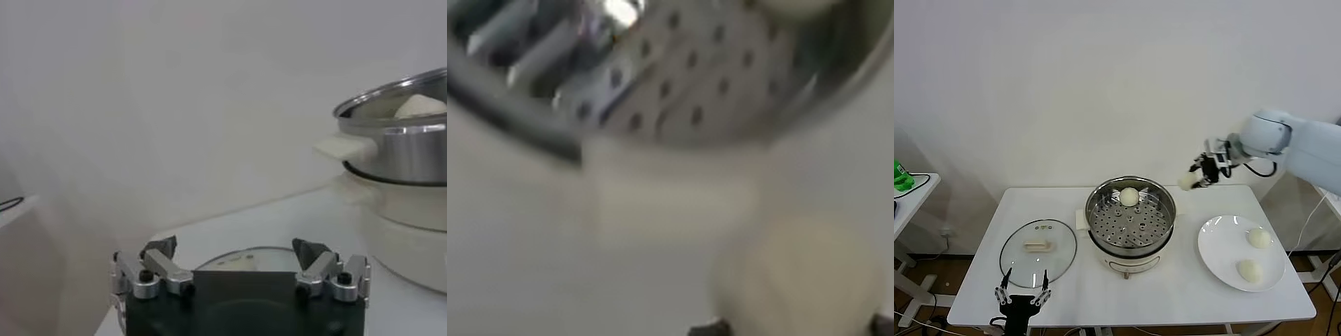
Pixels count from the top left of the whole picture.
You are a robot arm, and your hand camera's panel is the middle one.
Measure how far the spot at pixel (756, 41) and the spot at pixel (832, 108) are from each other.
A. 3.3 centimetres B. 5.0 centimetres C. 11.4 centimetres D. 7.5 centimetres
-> D.
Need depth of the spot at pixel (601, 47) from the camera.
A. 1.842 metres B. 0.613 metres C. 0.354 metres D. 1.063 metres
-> C.
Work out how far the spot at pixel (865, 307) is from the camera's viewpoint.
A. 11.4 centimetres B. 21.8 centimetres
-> B.
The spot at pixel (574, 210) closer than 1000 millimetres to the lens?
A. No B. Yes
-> B.
